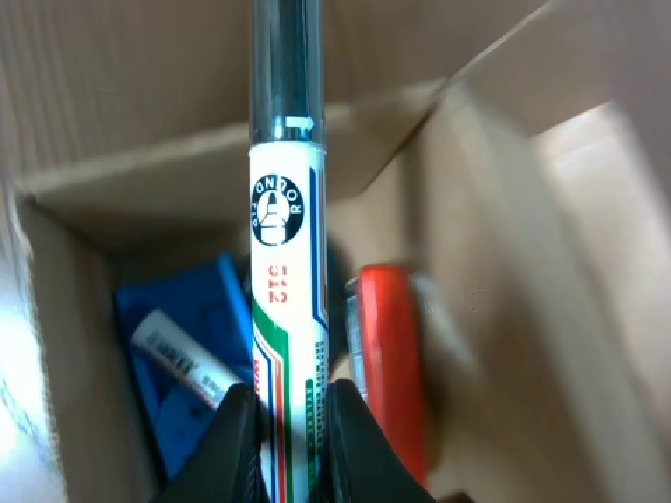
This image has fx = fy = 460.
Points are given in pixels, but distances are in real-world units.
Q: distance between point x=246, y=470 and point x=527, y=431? around 13.8 cm
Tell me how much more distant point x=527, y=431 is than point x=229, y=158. around 2.4 cm
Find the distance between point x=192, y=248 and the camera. around 22.2 cm
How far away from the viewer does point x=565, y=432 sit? around 15.1 cm
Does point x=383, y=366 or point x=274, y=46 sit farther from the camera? point x=383, y=366
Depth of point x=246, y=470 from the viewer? around 6.0 cm
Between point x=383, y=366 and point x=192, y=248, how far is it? around 10.8 cm
